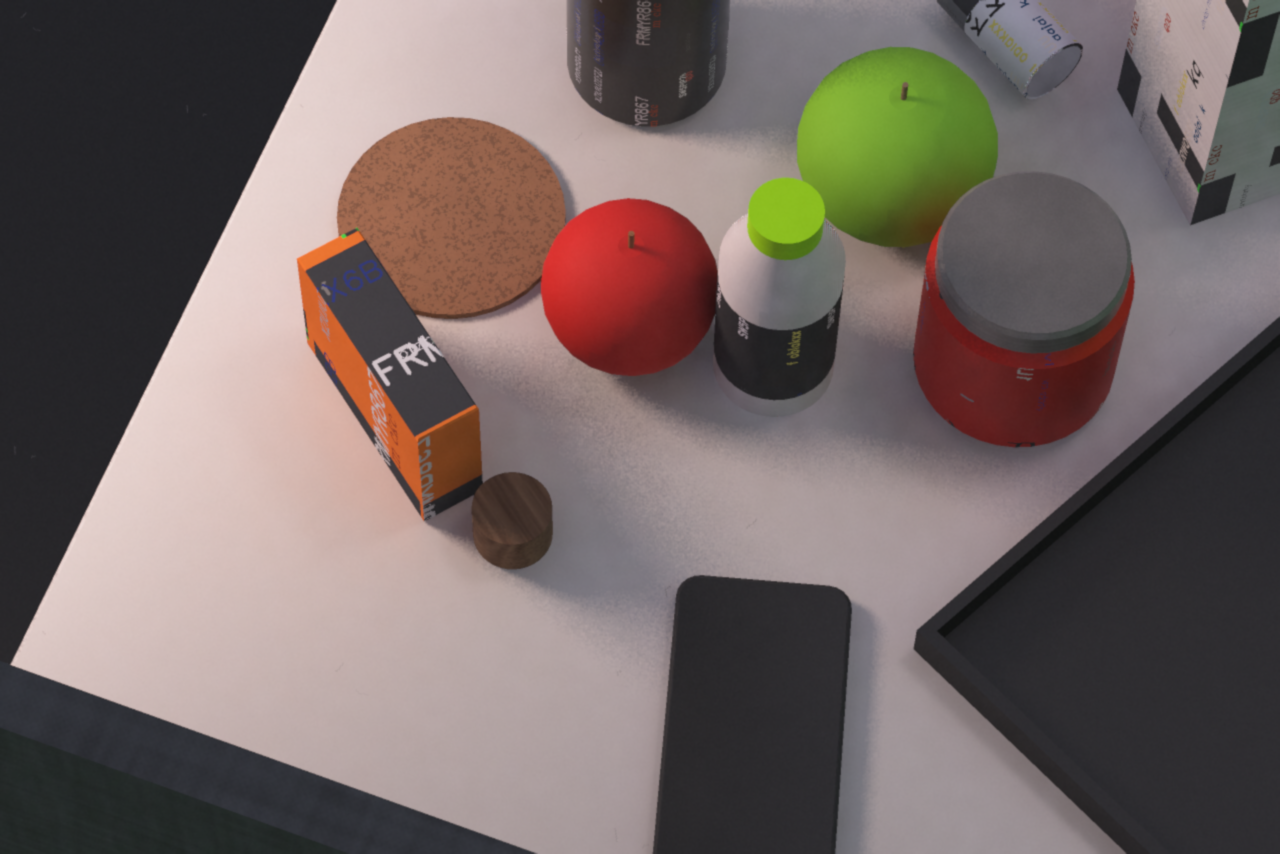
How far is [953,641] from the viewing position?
1.636 meters

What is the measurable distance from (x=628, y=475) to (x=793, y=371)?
82 mm

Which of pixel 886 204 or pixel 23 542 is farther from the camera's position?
pixel 23 542

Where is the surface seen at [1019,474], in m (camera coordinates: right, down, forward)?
(0.157, 0.020, 1.675)

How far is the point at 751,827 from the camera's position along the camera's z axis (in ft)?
5.224

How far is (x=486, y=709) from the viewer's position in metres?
1.623

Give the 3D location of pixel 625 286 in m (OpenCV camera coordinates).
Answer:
(-0.006, -0.057, 1.639)

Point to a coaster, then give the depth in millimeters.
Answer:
(455, 214), 1724 millimeters

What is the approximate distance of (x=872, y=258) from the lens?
67.76 inches

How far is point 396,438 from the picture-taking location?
1.630m

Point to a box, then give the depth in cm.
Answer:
(391,374), 161.0 cm

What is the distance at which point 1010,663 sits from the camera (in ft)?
5.354

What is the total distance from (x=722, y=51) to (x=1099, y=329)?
8.82 inches

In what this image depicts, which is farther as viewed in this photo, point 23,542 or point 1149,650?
point 23,542

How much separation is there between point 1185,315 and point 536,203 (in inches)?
10.97

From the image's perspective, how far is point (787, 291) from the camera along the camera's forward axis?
5.254 feet

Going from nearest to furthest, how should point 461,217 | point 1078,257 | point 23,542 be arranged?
1. point 1078,257
2. point 461,217
3. point 23,542

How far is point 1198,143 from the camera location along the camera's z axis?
1685 mm

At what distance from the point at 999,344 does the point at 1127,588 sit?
120 mm
